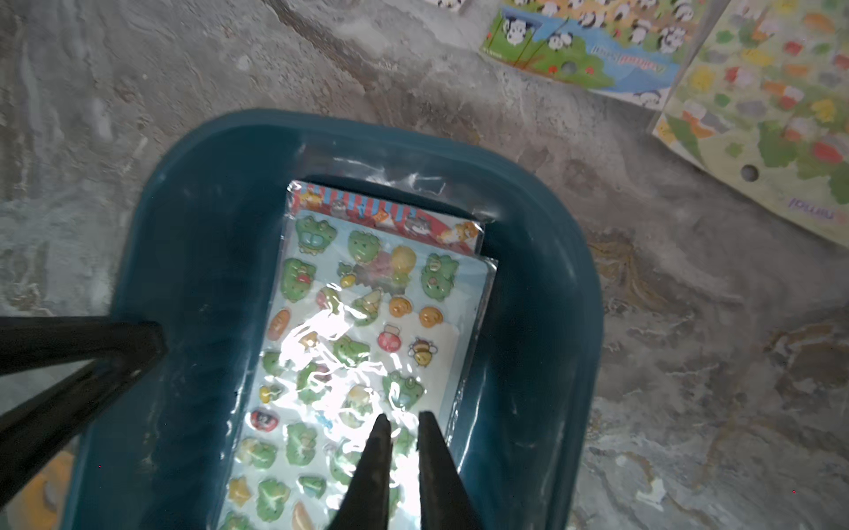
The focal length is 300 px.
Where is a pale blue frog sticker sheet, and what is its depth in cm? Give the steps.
Position in the image: (378, 300)
Endpoints: (257, 367), (449, 415)
Span in pixels = √((449 - 257)² + (415 - 367)²) = 198 px
Physical span ≈ 9.6 cm
Depth = focal length · physical span / span in pixels = 300 · 9.6 / 198 = 14.5 cm
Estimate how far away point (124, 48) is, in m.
0.21
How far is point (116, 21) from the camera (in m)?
0.21
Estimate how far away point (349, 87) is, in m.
0.18
